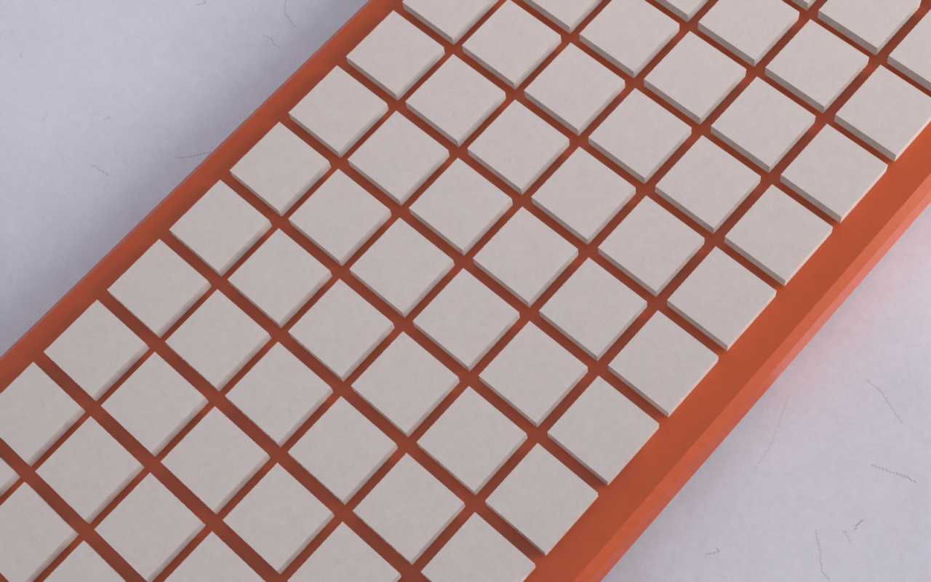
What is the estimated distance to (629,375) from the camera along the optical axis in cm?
31.7

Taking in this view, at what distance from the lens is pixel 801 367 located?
331mm

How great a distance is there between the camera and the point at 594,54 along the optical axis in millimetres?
351

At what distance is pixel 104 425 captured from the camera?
1.077ft

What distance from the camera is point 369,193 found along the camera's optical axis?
1.127ft

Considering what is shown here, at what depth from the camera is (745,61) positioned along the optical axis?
1.136ft

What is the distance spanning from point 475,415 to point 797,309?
0.232ft

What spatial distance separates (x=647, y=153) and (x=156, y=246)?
110 millimetres

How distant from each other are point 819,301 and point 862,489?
40 millimetres

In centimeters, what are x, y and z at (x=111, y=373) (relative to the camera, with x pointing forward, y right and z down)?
(33.0, -7.6, 1.8)

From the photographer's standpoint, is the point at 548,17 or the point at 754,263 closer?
the point at 754,263

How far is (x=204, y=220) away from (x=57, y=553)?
0.078 m

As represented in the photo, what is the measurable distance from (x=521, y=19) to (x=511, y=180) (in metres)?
0.042

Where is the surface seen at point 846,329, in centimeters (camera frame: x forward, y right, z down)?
(33.3, 8.2, 0.8)

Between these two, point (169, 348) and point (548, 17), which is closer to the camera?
point (169, 348)

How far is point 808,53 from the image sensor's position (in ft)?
1.122

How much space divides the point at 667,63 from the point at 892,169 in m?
0.054

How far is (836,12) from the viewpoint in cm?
34.5

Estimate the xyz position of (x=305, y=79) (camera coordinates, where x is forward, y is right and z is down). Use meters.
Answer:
(0.357, -0.037, -0.049)

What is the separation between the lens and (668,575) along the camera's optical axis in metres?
0.317
